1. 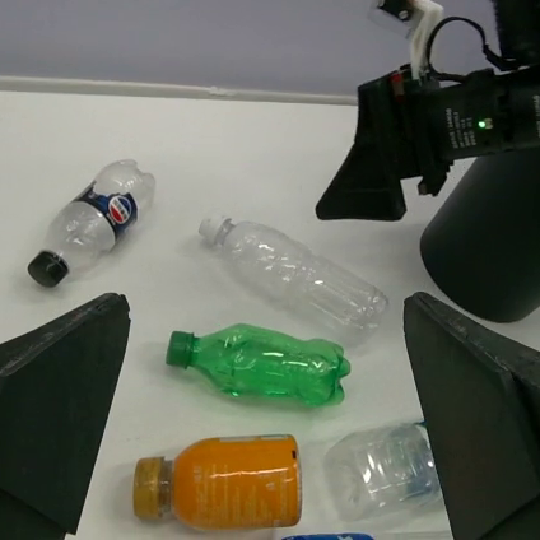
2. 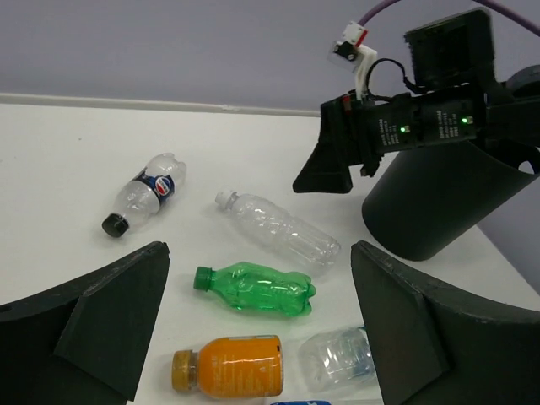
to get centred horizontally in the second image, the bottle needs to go right.
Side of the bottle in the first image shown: left.
